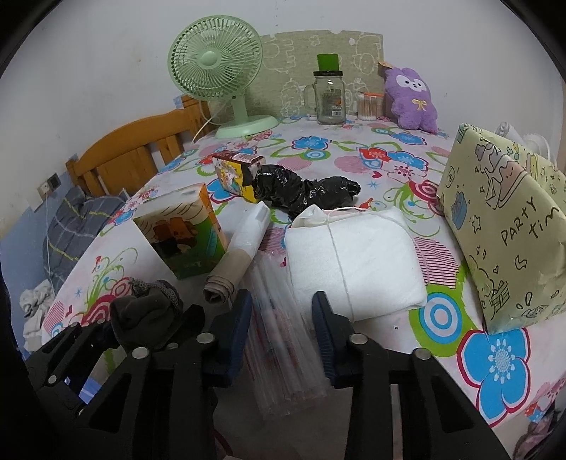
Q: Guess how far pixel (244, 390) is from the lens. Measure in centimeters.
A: It's about 10.3 centimeters away.
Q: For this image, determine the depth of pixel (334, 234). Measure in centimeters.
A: I'd estimate 13.6 centimeters.
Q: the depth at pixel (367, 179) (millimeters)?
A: 251 millimeters, roughly.
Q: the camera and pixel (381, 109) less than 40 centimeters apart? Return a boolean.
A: false
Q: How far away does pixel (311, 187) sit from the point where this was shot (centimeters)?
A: 19.6 centimeters from the camera.
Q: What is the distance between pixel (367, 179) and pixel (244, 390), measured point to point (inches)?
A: Best guess: 10.1 inches.
